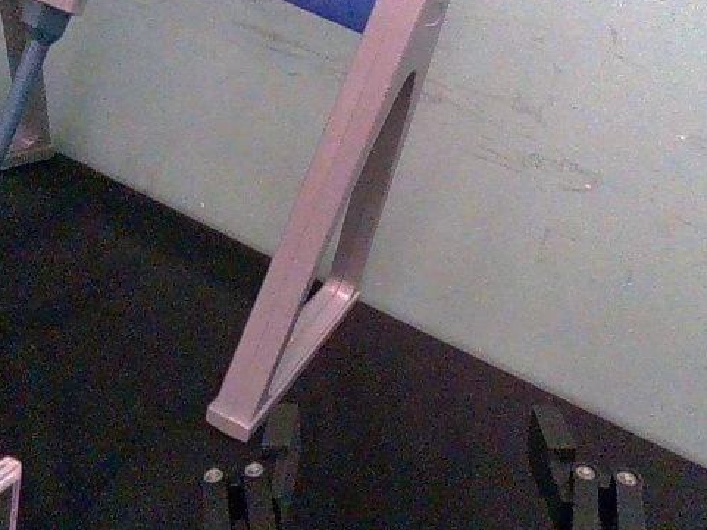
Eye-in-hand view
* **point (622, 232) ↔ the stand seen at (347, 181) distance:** 0.212 m
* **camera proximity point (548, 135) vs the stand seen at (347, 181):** the stand seen at (347, 181)
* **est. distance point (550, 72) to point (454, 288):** 0.165 m
